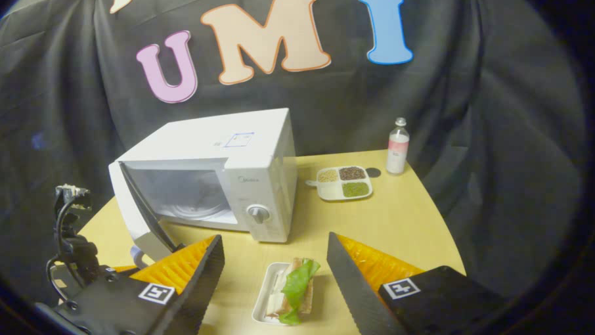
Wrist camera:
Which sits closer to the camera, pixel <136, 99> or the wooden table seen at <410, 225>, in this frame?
wooden table seen at <410, 225>
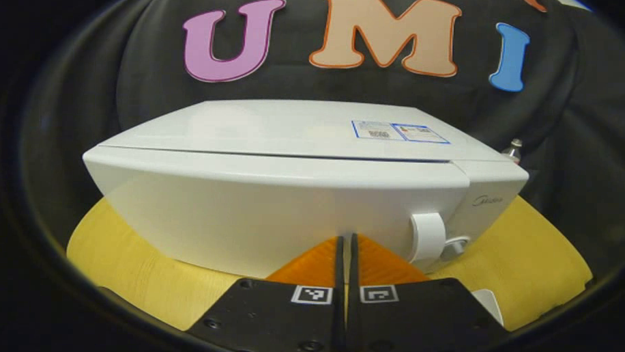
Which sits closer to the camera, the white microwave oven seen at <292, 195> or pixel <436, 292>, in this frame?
pixel <436, 292>
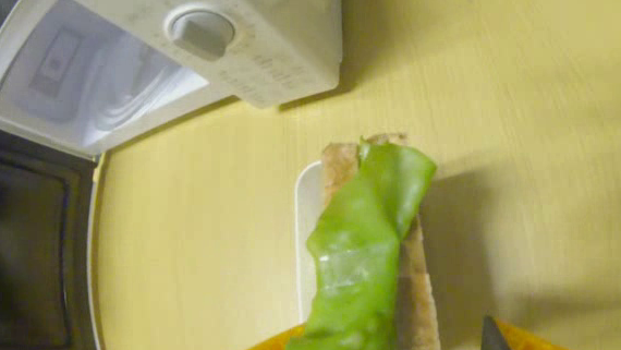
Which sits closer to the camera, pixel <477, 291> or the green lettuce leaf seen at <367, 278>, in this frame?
green lettuce leaf seen at <367, 278>
